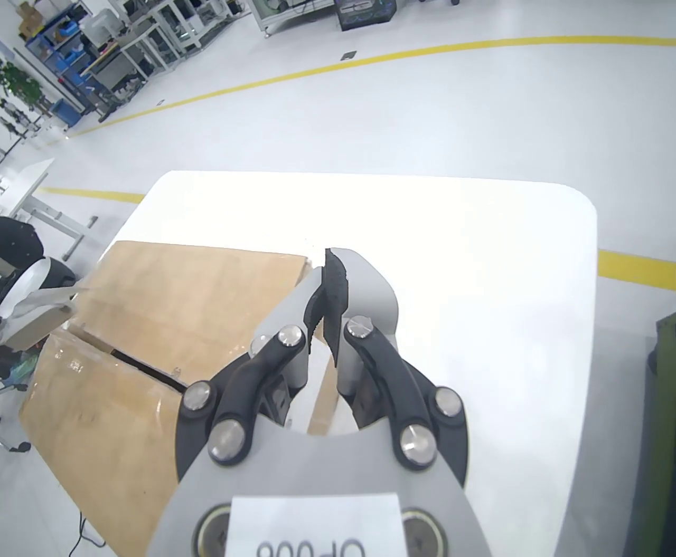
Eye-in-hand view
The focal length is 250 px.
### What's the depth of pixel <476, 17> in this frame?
160.7 cm

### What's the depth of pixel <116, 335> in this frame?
24.3 cm

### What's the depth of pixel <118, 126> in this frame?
341.4 cm

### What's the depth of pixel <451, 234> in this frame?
33.7 cm

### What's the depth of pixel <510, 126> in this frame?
110.7 cm

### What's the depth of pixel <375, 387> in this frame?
7.6 cm

